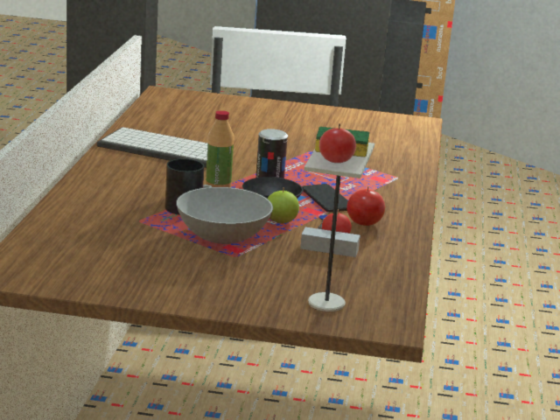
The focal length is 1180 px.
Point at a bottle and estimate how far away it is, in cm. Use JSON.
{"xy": [220, 152], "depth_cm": 261.1}
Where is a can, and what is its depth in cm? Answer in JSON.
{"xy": [271, 153], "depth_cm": 265.0}
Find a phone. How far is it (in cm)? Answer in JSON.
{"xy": [325, 197], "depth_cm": 263.4}
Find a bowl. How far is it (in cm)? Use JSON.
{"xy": [225, 211], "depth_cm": 247.5}
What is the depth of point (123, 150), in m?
2.838
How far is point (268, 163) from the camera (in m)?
2.660
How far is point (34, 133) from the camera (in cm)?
252.5
